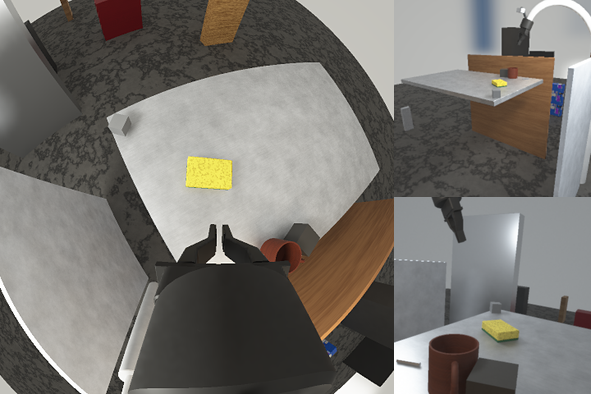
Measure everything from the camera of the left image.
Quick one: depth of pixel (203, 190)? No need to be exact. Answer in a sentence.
Measured from the camera, pixel (203, 190) is 18 inches away.

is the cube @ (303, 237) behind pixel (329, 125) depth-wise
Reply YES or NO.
NO.

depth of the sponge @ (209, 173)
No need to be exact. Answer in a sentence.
The picture puts the sponge @ (209, 173) at a depth of 17 inches.

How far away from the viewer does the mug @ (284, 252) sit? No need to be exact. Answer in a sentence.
The picture puts the mug @ (284, 252) at a depth of 18 inches.

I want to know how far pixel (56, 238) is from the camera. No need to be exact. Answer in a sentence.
Pixel (56, 238) has a depth from the camera of 18 inches.

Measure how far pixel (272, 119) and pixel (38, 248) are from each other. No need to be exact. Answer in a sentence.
Going straight from pixel (272, 119) to pixel (38, 248) covers 31 inches.

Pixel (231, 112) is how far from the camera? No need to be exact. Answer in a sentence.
The range from the camera to pixel (231, 112) is 19 inches.

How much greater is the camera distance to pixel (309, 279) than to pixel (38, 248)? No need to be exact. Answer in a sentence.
The distance from the camera to pixel (309, 279) exceeds that to pixel (38, 248) by 8 inches.

